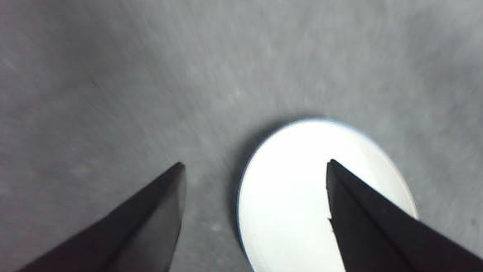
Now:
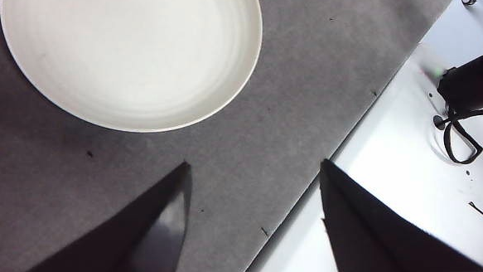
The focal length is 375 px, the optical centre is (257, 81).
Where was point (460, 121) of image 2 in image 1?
out of view
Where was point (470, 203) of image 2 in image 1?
out of view
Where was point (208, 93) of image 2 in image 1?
out of view
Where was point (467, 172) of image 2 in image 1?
out of view
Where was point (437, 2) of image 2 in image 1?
out of view
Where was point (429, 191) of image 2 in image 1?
out of view
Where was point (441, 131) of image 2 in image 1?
out of view
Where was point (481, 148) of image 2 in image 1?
out of view
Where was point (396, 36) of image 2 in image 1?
out of view
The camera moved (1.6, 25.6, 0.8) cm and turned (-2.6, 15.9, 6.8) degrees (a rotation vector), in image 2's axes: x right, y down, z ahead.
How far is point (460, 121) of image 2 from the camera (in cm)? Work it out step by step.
In image 1: out of view, so can't triangulate
Depth by eye ~ 51.1 cm
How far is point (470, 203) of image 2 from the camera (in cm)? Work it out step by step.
In image 1: out of view, so can't triangulate
Depth by eye ~ 45.6 cm
